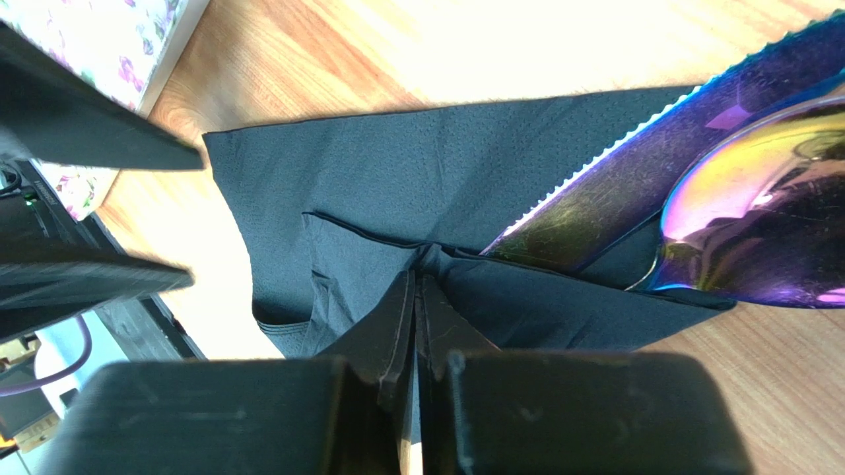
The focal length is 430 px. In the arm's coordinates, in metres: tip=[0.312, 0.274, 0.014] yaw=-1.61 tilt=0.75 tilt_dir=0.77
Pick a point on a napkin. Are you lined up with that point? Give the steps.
Napkin: at (421, 258)
Where the gripper would land if it went straight down: (415, 284)
Error right in the picture ≈ 0.003 m
Error up in the picture ≈ 0.011 m
Picture right, in the arm's axes = (cos(yaw), sin(yaw)) = (cos(-1.61), sin(-1.61)) = (-0.039, -0.999)
Picture up, in the arm's axes = (-sin(yaw), cos(yaw)) = (0.999, -0.039)
Move = error right × picture right + error up × picture up = 0.003 × (-0.039, -0.999) + 0.011 × (0.999, -0.039) = (0.011, -0.003) m
Goal = tip + move = (0.312, 0.274) + (0.011, -0.003) = (0.323, 0.271) m
Length of the move = √(0.011² + (-0.003)²) = 0.011 m
Lined up (within 0.02 m)? 0.011 < 0.02, so yes
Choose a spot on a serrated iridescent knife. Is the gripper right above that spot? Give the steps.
Serrated iridescent knife: at (634, 189)
Where the gripper would land if it went straight down: (415, 284)
Error right in the picture ≈ 0.063 m
Error up in the picture ≈ 0.046 m
Picture right, in the arm's axes = (cos(yaw), sin(yaw)) = (cos(-1.61), sin(-1.61)) = (-0.039, -0.999)
Picture up, in the arm's axes = (-sin(yaw), cos(yaw)) = (0.999, -0.039)
Move = error right × picture right + error up × picture up = 0.063 × (-0.039, -0.999) + 0.046 × (0.999, -0.039) = (0.043, -0.065) m
Goal = tip + move = (0.312, 0.274) + (0.043, -0.065) = (0.355, 0.209) m
Length of the move = √(0.043² + (-0.065)²) = 0.078 m
Lined up (within 0.02 m)? 0.078 ≥ 0.02, so no
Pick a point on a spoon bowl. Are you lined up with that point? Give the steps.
Spoon bowl: at (763, 228)
Where the gripper would land if it went straight down: (415, 284)
Error right in the picture ≈ 0.088 m
Error up in the picture ≈ 0.041 m
Picture right, in the arm's axes = (cos(yaw), sin(yaw)) = (cos(-1.61), sin(-1.61)) = (-0.039, -0.999)
Picture up, in the arm's axes = (-sin(yaw), cos(yaw)) = (0.999, -0.039)
Move = error right × picture right + error up × picture up = 0.088 × (-0.039, -0.999) + 0.041 × (0.999, -0.039) = (0.038, -0.090) m
Goal = tip + move = (0.312, 0.274) + (0.038, -0.090) = (0.350, 0.184) m
Length of the move = √(0.038² + (-0.090)²) = 0.098 m
Lined up (within 0.02 m)? 0.098 ≥ 0.02, so no
